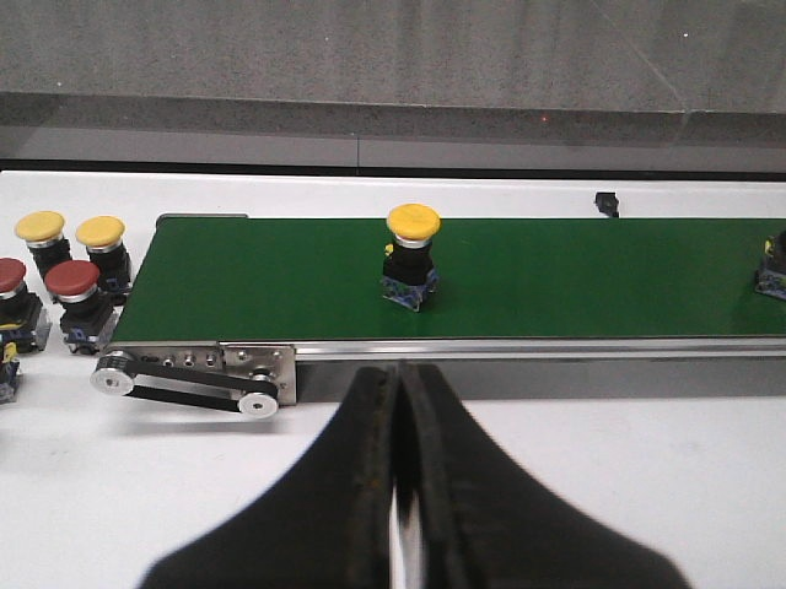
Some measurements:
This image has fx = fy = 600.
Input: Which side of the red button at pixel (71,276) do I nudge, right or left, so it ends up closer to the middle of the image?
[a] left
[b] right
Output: [a]
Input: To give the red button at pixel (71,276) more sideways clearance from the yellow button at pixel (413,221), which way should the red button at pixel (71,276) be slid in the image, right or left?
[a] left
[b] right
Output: [a]
